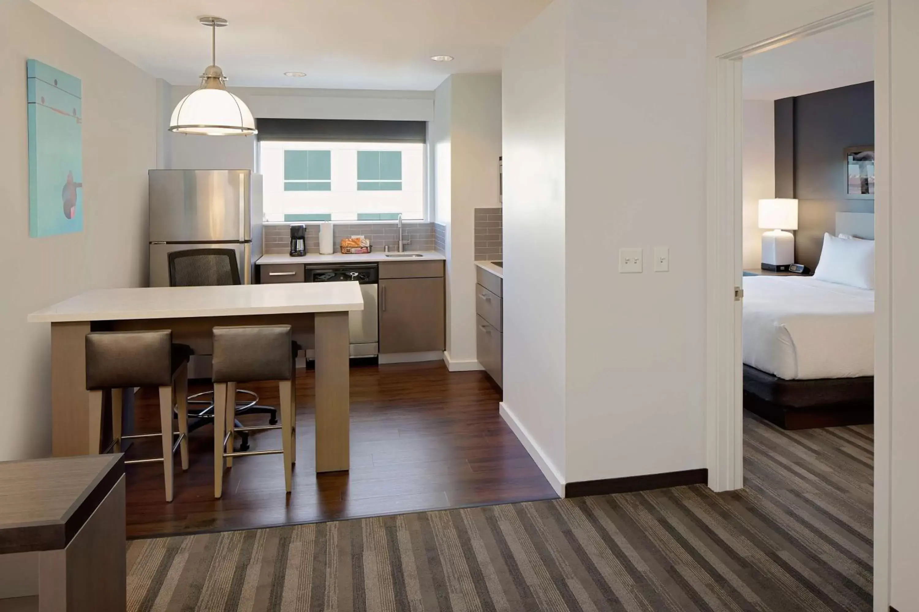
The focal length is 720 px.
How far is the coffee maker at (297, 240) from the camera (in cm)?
631.2
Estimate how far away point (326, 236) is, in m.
6.387
